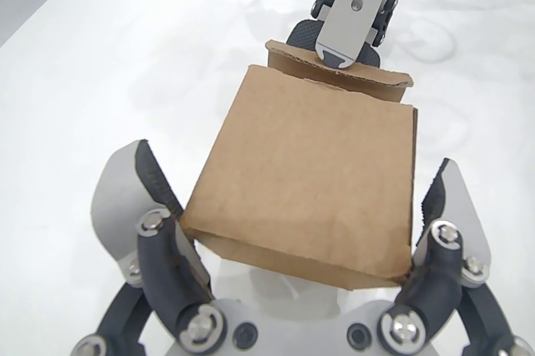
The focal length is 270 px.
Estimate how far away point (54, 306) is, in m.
0.131
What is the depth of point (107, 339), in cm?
6.2
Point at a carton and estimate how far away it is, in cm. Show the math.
Position in the image: (312, 184)
Edges: (215, 141), (412, 190)
Span in the image = sqrt((412 - 215)^2 + (190 - 141)^2) = 203 px
Physical span: about 8.0 cm
Distance = focal length * physical span / span in the image = 270 * 8.0 / 203 = 10.6 cm
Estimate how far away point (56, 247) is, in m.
0.146
